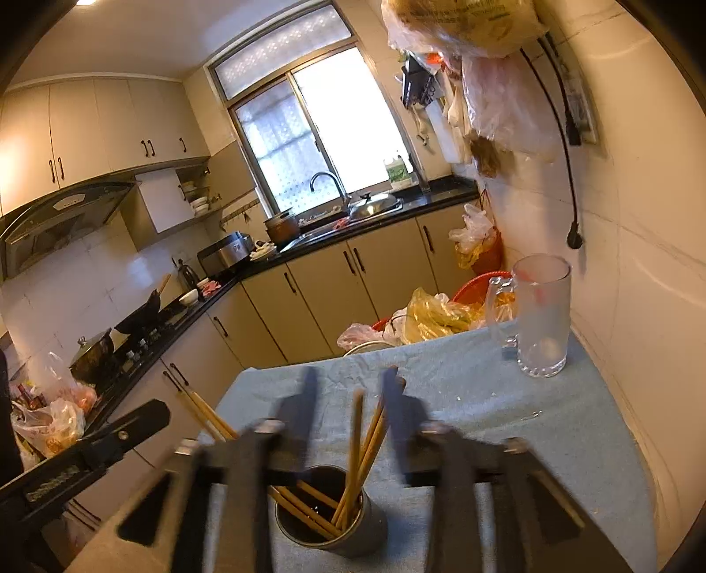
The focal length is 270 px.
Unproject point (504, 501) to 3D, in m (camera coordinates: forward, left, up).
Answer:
(0.054, -0.046, -0.059)

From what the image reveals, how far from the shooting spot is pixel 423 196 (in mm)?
1406

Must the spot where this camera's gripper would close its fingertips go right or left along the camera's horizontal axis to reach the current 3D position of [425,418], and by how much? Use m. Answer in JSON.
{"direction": "right", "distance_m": 0.028}

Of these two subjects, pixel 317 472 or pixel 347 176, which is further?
pixel 347 176

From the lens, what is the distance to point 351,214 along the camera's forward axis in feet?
4.79

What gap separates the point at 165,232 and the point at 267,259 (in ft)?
2.39

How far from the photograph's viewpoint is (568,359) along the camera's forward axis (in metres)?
0.29

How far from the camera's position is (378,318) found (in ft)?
5.05

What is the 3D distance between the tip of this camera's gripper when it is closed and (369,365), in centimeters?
35.7

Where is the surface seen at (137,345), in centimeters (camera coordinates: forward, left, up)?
(97.4, 97.9, -19.3)

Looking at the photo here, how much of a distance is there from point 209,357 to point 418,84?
66.50 inches

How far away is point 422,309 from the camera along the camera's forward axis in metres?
0.73

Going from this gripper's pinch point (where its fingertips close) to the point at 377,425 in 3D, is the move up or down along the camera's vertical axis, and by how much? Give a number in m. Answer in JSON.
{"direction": "down", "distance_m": 0.037}

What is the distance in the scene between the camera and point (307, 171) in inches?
72.31

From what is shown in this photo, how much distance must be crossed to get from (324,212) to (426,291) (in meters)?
1.00

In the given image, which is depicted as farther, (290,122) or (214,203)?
(214,203)

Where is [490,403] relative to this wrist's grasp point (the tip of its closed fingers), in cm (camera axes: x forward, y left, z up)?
(17.5, -18.6, -9.5)

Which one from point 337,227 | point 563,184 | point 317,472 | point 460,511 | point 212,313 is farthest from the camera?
point 337,227

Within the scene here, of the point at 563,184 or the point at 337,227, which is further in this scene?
the point at 337,227

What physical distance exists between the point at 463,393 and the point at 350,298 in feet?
3.89

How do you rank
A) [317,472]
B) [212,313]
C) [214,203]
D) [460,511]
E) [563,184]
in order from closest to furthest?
[460,511] → [317,472] → [563,184] → [212,313] → [214,203]

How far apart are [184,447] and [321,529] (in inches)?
6.47

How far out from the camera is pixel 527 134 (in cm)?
33.7

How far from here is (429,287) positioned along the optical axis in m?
1.39

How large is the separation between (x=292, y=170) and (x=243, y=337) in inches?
50.26

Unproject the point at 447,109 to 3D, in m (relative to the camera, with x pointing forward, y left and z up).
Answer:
(0.801, -0.388, 0.757)

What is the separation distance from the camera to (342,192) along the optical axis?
177.1 centimetres
